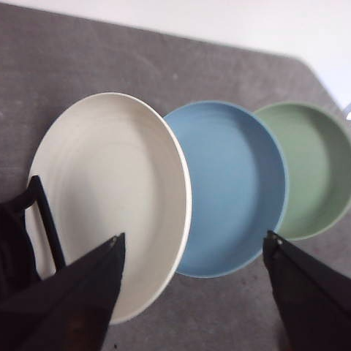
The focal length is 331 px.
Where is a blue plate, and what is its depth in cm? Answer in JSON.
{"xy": [230, 182], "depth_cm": 38.4}
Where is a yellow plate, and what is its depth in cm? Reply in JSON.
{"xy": [110, 194], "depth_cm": 32.0}
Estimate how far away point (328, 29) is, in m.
0.95
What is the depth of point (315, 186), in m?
0.47
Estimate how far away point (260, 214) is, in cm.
35.2
